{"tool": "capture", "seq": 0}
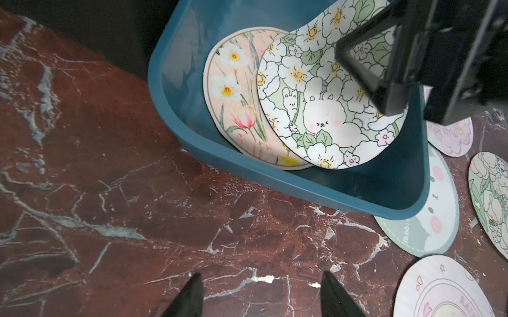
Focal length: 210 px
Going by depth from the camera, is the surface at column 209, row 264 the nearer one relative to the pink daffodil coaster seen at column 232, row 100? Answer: yes
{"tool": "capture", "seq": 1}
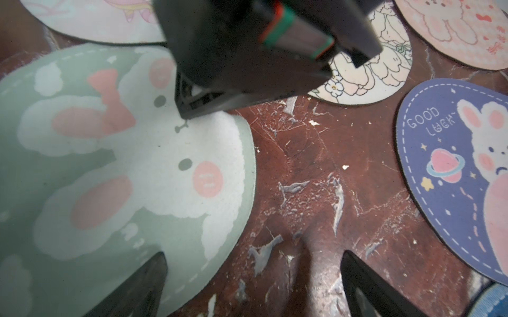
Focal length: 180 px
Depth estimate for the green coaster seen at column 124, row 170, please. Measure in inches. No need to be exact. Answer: 4 inches
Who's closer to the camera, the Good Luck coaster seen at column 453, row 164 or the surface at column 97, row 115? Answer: the surface at column 97, row 115
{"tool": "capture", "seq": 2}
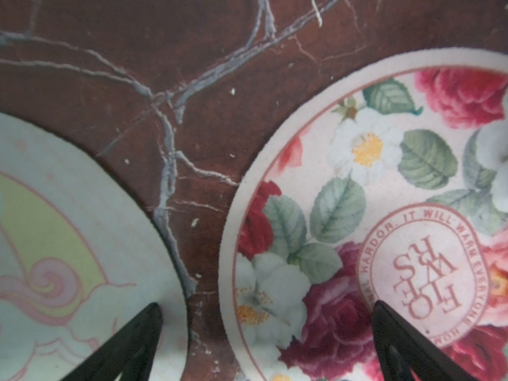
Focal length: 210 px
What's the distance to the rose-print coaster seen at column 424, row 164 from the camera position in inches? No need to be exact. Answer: 3 inches
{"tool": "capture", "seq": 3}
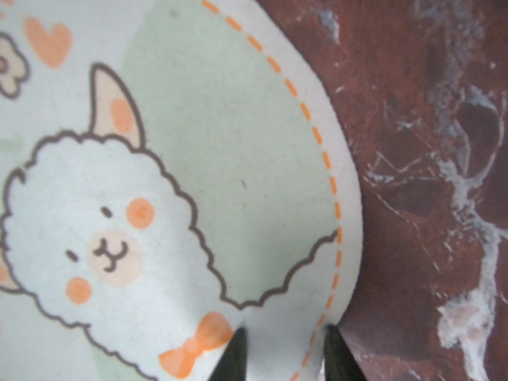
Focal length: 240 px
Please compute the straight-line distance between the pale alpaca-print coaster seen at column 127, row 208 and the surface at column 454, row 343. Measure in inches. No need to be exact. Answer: 5 inches
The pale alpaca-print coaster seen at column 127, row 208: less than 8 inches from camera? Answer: yes
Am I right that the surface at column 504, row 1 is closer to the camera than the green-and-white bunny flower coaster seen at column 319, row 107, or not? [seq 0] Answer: yes
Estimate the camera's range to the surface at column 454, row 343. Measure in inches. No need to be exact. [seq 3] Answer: 3 inches
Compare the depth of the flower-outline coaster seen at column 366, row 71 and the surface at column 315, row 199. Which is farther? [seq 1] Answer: the flower-outline coaster seen at column 366, row 71
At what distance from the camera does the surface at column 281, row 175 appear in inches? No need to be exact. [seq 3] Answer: 3 inches
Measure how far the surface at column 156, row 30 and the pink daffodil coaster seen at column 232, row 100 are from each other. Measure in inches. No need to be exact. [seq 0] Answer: 3 inches
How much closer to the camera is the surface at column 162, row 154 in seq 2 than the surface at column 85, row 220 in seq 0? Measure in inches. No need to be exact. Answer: 3 inches
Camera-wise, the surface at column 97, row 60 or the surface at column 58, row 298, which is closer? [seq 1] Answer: the surface at column 58, row 298
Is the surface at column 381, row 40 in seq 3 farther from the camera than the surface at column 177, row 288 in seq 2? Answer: no
